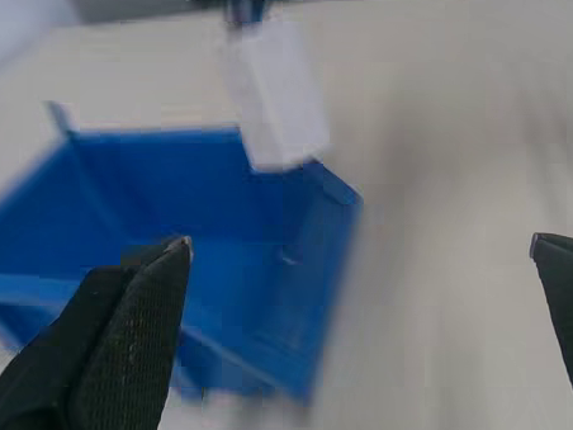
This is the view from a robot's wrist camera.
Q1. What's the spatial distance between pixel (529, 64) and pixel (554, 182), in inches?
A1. Estimated: 6.2 in.

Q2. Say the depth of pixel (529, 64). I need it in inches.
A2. Around 15.8 in.

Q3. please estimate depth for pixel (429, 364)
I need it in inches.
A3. Pixel (429, 364) sits about 8.7 in away.

